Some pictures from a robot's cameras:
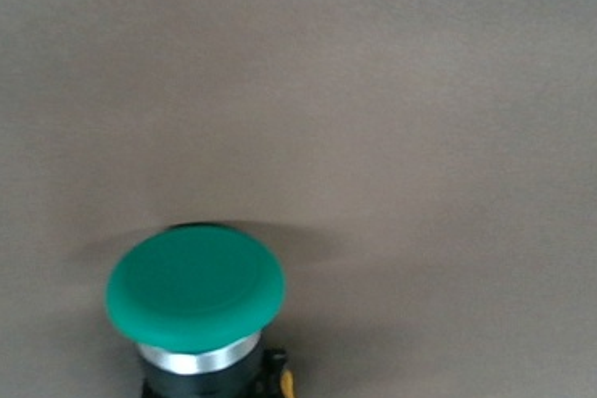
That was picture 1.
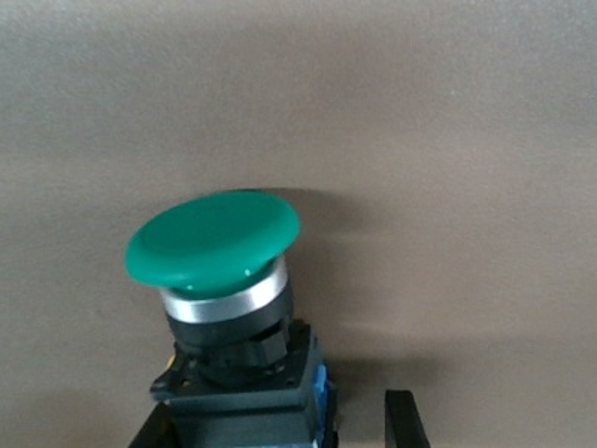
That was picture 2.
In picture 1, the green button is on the left.
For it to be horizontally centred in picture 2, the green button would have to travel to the right.
